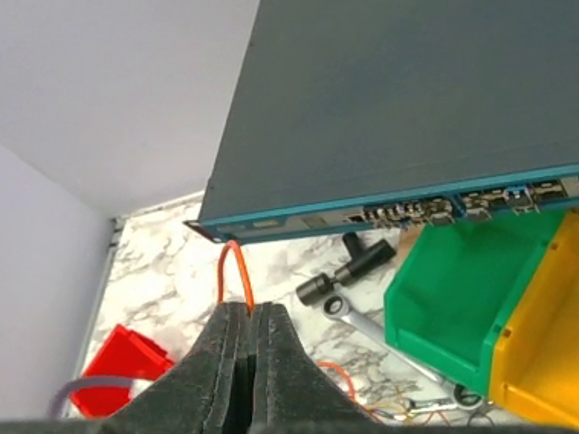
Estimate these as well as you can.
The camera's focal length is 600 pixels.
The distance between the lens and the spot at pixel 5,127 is 36.1 in.
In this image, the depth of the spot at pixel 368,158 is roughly 16.2 in.
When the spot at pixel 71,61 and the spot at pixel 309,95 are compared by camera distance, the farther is the spot at pixel 71,61.
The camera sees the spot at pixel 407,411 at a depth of 24.5 in.
